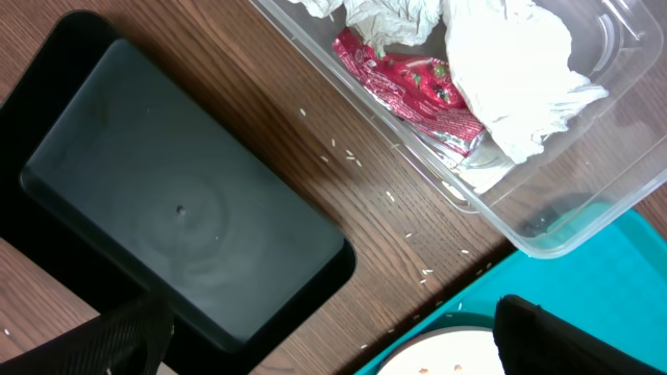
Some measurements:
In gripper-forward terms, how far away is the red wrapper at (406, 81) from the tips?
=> 170 millimetres.
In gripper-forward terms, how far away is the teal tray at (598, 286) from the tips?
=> 152 millimetres.
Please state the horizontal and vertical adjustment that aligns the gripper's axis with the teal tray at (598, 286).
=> 229 millimetres right / 132 millimetres down.
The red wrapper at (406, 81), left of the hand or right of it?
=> Right.
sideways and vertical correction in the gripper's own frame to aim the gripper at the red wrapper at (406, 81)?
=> 50 millimetres right / 36 millimetres up.
